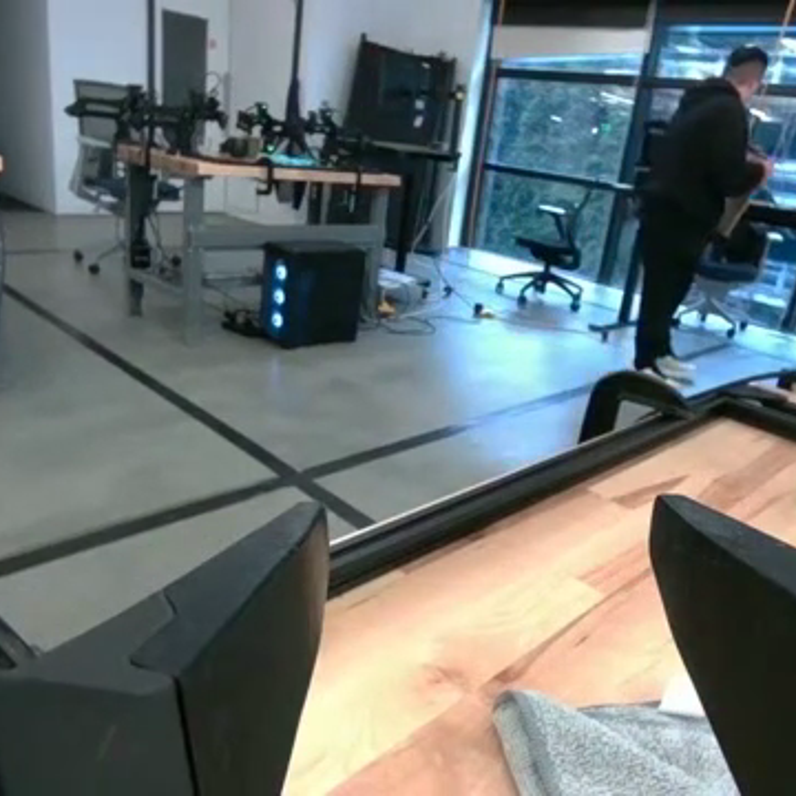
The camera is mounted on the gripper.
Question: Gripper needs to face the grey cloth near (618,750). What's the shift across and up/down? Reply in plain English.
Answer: That's 3 inches right and 7 inches down.

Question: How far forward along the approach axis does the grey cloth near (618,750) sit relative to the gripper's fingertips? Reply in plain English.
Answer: Approximately 5 inches.

